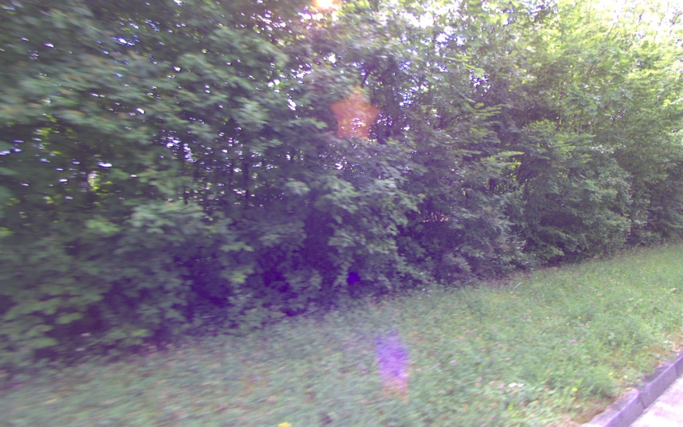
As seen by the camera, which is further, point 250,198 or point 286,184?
point 250,198

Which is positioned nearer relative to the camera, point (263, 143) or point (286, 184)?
point (263, 143)

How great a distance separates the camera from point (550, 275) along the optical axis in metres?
7.26

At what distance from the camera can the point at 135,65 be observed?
3370 millimetres

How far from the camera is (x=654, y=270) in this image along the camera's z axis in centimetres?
794

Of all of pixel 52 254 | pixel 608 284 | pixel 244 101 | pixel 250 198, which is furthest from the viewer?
pixel 608 284

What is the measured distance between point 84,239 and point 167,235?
2.02 ft

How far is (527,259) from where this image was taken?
861 centimetres

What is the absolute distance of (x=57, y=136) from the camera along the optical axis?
322 cm

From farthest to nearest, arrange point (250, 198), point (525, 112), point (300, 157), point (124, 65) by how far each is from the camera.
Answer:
point (525, 112)
point (300, 157)
point (250, 198)
point (124, 65)

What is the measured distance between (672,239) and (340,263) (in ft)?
45.6

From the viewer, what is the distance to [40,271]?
325cm

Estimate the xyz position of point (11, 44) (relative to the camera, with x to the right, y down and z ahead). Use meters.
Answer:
(-2.13, -1.05, 2.84)

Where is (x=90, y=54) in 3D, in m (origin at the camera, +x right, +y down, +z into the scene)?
(-1.76, -1.07, 3.09)

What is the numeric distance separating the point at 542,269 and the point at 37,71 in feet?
24.8

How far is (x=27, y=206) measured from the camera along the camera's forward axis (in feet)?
11.4

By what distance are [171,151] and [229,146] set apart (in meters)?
0.48

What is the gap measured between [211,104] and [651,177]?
14138 millimetres

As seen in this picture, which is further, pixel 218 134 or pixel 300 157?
pixel 300 157

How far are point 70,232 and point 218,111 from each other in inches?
58.1

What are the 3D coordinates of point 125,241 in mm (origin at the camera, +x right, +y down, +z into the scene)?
(-1656, 204, 3412)

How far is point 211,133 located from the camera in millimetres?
3698

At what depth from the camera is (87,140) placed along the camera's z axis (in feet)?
10.7
